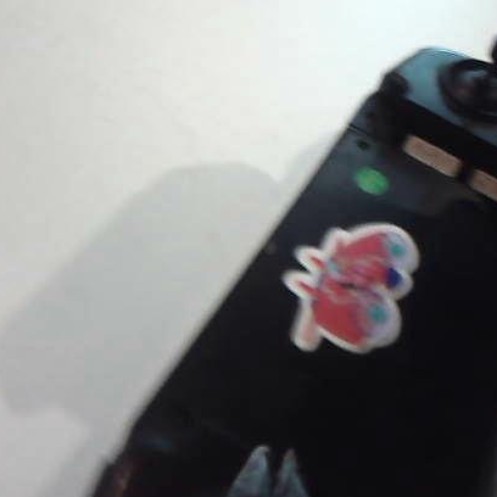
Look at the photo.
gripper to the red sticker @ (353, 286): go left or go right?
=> That's right.
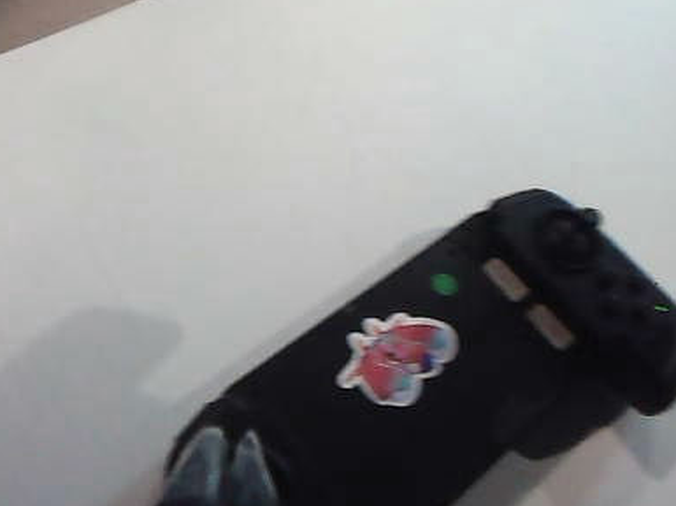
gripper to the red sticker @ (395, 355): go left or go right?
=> That's right.
